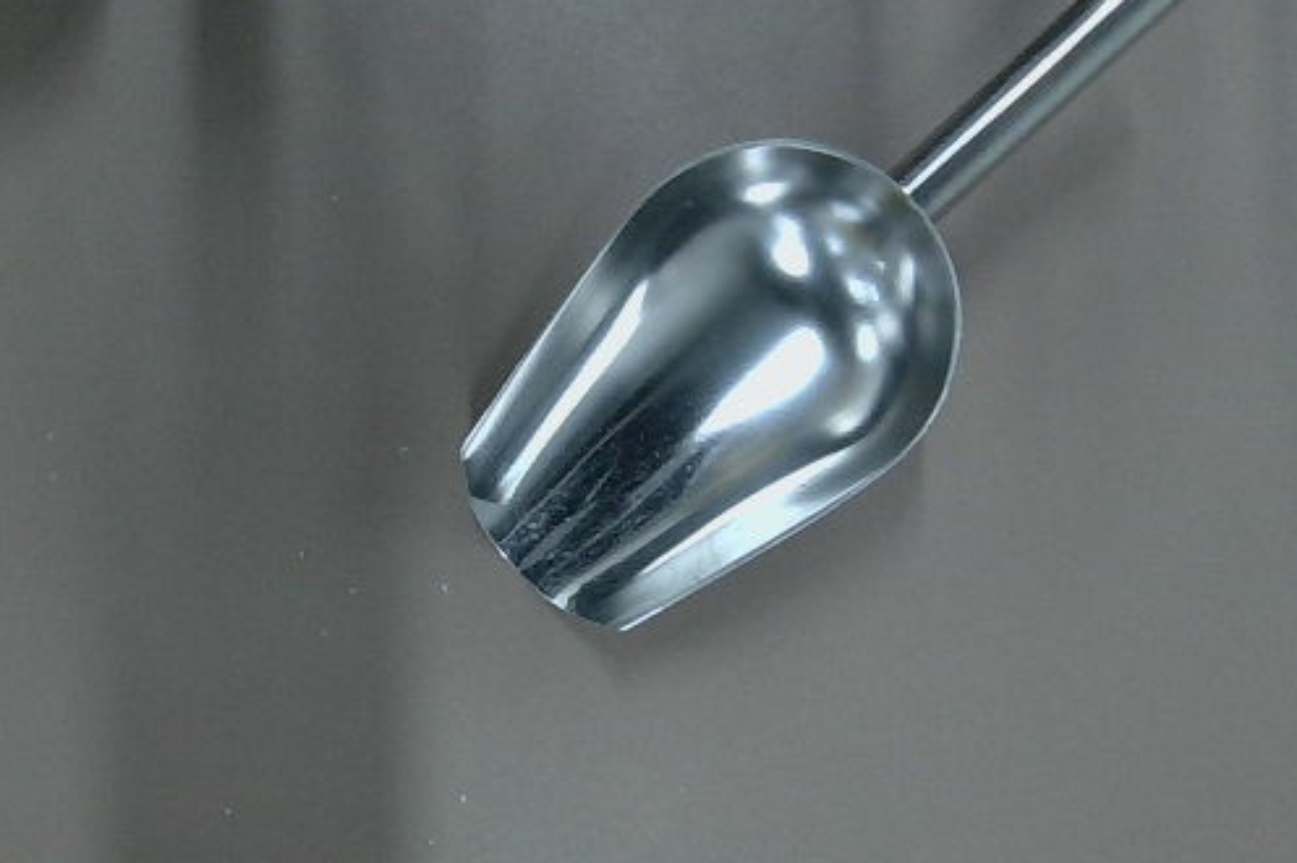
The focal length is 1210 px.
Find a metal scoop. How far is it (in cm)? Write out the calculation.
Location: (746, 359)
Edge pixels: (749, 145), (956, 352)
Span in the image = sqrt((956 - 749)^2 + (352 - 145)^2) = 293 px
Actual span: about 7.8 cm
Depth = focal length * actual span / span in the image = 1210 * 7.8 / 293 = 32.2 cm
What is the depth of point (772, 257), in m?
0.335
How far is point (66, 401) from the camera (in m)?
0.363
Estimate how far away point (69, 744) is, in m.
0.363
